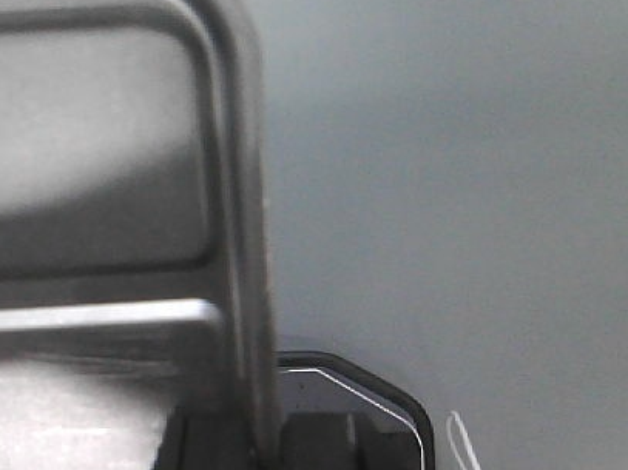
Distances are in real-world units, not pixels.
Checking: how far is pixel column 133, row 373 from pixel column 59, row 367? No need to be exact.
14 mm

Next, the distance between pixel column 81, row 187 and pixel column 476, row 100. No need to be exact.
829 mm

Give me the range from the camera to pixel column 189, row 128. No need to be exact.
129 mm

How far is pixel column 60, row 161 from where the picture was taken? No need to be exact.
139 mm

